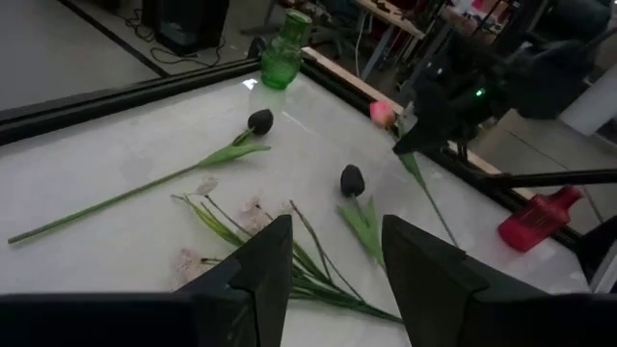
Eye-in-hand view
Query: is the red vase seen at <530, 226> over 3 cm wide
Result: yes
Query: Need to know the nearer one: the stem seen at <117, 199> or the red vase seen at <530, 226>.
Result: the stem
